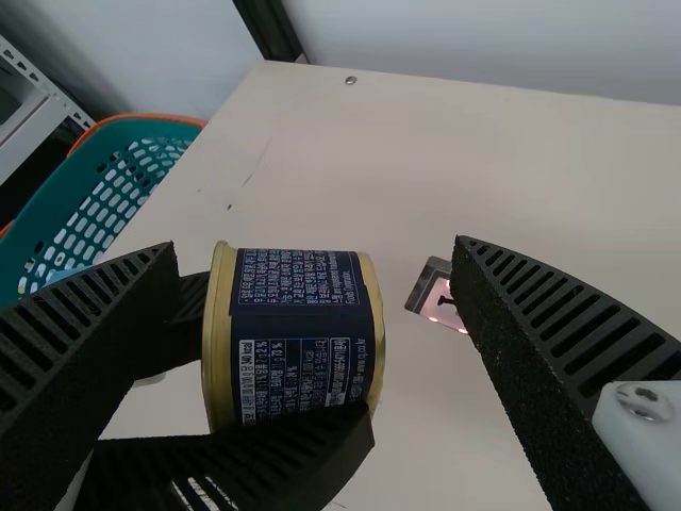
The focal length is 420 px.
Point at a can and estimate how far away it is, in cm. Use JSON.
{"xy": [298, 330], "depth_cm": 11.9}
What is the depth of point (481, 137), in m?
0.398
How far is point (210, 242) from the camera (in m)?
0.446
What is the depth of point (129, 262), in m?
0.107
